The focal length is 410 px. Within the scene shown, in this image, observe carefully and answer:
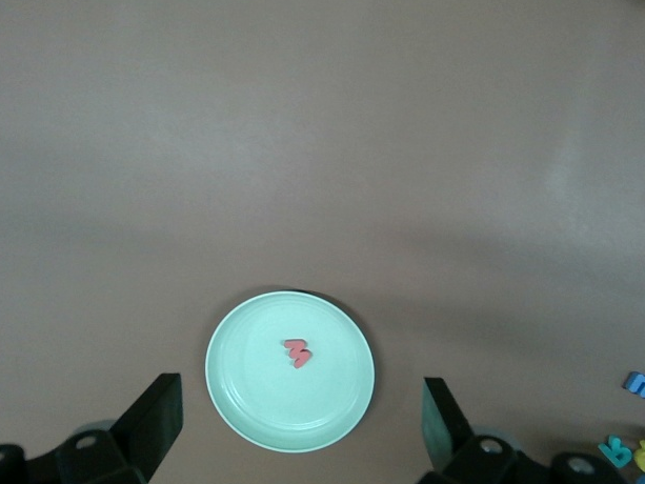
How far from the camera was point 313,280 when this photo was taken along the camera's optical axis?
488 mm

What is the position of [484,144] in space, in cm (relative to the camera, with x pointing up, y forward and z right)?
(11.0, 45.6, 18.3)

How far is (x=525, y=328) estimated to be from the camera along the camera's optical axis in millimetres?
478

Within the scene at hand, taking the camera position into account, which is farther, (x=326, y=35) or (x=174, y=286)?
(x=174, y=286)

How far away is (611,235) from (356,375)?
1.107 feet

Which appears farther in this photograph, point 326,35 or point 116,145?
point 116,145

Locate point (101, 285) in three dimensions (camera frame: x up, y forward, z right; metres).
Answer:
(-0.054, 0.508, -0.275)

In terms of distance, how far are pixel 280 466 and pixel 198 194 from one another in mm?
360

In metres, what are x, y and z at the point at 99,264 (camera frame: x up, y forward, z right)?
(-0.028, 0.504, -0.275)

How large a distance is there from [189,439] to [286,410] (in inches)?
5.38

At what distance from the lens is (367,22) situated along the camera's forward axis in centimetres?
45.0

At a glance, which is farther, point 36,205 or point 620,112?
point 36,205

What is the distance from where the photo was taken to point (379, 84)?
457mm

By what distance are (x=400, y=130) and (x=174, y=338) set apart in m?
0.371

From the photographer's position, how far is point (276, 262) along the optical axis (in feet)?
1.604

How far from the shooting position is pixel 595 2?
0.432 metres

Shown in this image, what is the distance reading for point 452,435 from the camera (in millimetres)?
114

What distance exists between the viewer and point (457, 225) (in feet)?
1.540

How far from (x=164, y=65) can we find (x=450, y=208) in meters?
0.369

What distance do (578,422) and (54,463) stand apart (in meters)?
0.565

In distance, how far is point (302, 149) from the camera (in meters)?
0.471
